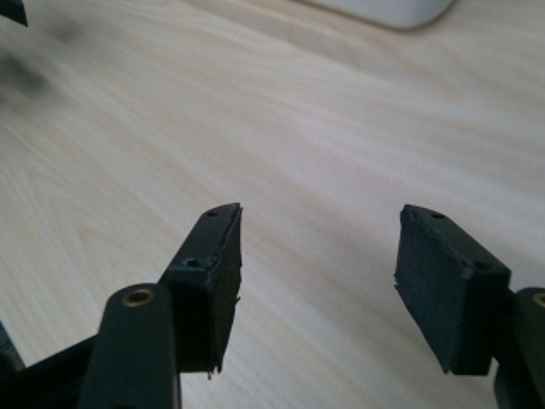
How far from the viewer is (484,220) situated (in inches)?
5.73

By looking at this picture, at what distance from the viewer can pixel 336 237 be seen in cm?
16.6

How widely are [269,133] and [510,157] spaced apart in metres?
0.115

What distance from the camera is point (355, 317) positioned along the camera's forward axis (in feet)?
0.489

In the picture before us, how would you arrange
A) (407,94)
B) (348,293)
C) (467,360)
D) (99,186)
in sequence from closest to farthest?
(467,360)
(348,293)
(407,94)
(99,186)

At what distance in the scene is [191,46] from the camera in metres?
0.260

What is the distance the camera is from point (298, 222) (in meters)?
0.176

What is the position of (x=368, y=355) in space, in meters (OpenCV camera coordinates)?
(0.037, 0.058, 0.142)

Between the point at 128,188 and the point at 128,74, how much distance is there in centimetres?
10.1

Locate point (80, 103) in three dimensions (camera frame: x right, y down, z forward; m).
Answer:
(-0.145, -0.077, 0.283)

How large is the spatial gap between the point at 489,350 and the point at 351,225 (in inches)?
3.82

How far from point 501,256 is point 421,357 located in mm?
49

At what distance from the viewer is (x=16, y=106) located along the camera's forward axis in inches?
12.52

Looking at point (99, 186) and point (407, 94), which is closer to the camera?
point (407, 94)

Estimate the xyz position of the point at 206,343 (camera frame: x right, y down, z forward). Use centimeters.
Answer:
(-1.3, 2.7, 7.3)

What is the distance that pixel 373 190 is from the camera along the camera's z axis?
168mm

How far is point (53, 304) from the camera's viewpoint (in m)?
0.212

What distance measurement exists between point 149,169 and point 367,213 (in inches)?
5.31

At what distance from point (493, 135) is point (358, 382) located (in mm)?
118

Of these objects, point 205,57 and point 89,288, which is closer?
point 89,288

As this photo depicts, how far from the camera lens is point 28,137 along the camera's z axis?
0.291 metres

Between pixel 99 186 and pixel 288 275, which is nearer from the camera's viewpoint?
pixel 288 275

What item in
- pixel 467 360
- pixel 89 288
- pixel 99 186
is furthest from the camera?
pixel 99 186
